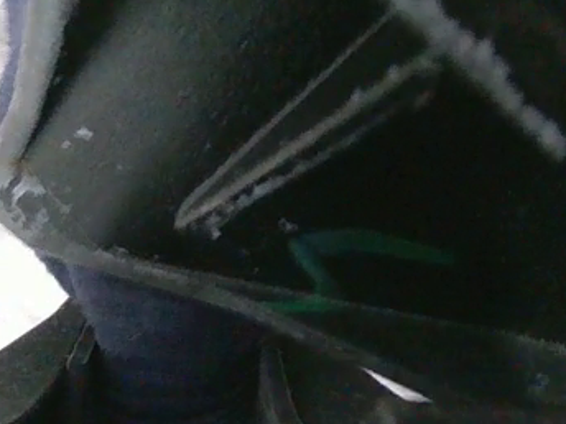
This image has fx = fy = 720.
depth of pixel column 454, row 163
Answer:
Roughly 0.060 m from the viewpoint.
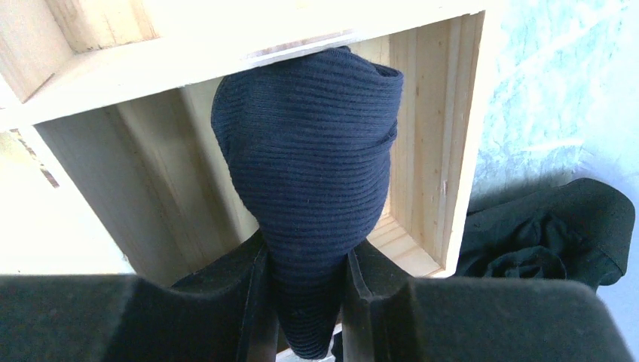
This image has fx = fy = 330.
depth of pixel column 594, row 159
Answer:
Roughly 0.237 m from the viewpoint.
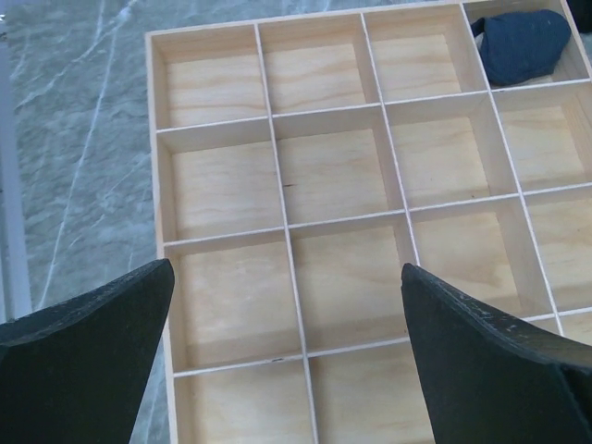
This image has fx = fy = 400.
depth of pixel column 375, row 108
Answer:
Roughly 0.392 m from the viewpoint.
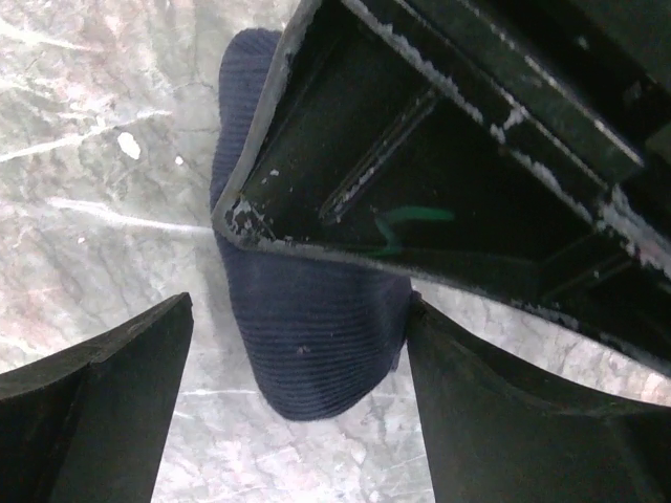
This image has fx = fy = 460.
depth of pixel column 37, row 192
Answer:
Roughly 0.139 m from the viewpoint.
